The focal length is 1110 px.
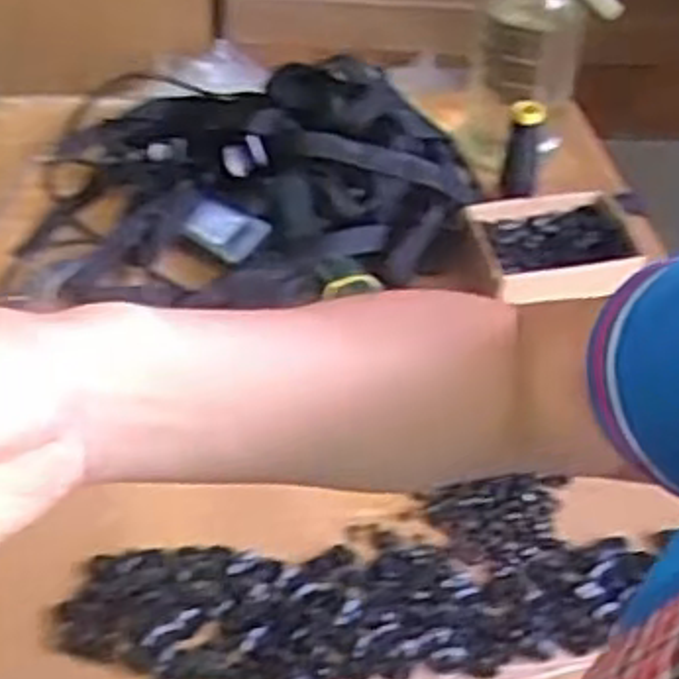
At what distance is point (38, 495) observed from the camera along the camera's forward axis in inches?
12.14

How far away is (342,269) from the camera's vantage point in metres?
0.883

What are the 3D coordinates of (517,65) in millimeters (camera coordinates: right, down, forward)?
(169, -261, 1042)

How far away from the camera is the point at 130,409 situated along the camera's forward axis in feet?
1.076

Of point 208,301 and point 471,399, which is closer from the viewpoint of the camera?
point 471,399

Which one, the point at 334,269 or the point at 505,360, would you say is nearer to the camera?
the point at 505,360

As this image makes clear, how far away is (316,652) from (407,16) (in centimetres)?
207.6

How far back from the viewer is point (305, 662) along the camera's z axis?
2.123 ft

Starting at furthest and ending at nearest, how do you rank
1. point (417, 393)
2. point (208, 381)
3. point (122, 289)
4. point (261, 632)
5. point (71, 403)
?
point (122, 289) → point (261, 632) → point (417, 393) → point (208, 381) → point (71, 403)

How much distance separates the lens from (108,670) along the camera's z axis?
634 mm

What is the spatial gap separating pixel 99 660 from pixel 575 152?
68.0 cm

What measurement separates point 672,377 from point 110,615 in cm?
41.4

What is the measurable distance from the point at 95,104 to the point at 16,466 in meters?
0.818

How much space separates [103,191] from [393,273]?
0.878 ft

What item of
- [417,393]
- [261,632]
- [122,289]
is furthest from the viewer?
[122,289]

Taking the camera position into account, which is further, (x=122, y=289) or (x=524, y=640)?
(x=122, y=289)

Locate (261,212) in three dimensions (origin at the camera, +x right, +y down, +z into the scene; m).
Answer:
(-0.064, -0.104, 0.914)

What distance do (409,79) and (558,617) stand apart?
79.13 inches

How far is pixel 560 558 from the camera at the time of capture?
2.357 feet

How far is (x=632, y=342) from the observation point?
38.1 centimetres

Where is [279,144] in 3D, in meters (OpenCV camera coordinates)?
(-0.050, -0.163, 0.925)

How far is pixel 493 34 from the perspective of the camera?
3.357 feet

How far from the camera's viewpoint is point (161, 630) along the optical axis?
2.152 feet
